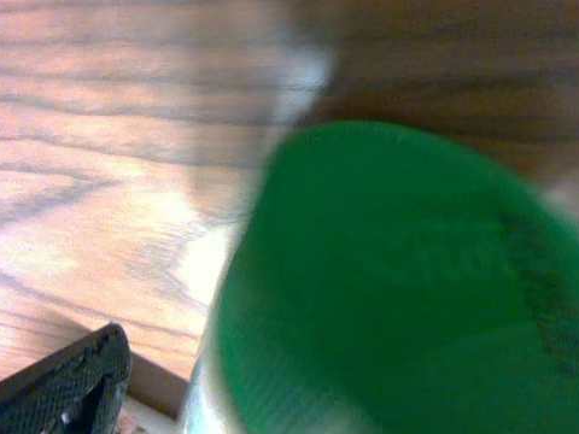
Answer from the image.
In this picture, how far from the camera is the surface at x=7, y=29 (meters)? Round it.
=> Approx. 0.10 meters.
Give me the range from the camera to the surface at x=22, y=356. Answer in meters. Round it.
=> Approx. 0.23 meters.
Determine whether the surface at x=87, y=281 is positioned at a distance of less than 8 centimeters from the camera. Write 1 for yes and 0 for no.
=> 0
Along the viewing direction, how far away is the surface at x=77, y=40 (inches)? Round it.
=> Approx. 4 inches.
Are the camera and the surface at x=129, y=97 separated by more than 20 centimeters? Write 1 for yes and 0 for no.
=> 0
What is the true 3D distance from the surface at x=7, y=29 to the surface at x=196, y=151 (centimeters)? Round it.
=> Approx. 5 centimeters.
